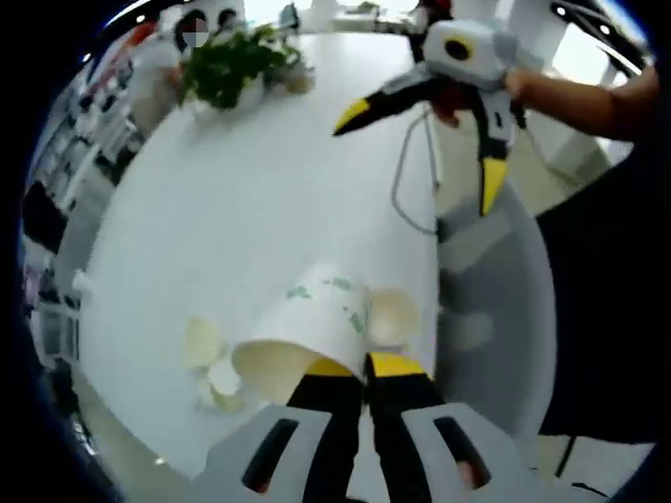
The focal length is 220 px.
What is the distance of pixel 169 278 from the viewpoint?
0.904 feet

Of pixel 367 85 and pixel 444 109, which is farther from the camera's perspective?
pixel 367 85

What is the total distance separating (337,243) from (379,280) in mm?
73

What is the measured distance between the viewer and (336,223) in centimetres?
30.5

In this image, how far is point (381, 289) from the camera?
27.1cm

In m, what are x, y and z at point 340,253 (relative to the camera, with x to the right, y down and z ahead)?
(-0.019, -0.006, 0.289)

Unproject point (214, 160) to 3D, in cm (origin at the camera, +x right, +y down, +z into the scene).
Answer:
(-29.1, -20.1, 36.7)

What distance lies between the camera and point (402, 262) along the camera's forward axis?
28.4cm

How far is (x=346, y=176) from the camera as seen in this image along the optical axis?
337mm

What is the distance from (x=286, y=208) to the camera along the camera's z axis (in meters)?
0.316

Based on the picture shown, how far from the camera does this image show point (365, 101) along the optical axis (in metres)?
0.187

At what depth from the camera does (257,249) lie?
292 millimetres

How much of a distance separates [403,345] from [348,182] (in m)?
0.243

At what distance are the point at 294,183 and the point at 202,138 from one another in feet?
1.129

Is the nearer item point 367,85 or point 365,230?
point 365,230

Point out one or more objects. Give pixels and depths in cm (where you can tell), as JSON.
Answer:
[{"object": "potted plant", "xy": [231, 68]}, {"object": "single upright cup", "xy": [391, 314], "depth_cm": 25.9}, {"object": "white table", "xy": [262, 199], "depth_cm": 32.3}, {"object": "cable", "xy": [395, 186]}, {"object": "grey chair", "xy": [493, 283]}]

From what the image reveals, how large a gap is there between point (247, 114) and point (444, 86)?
47.6cm
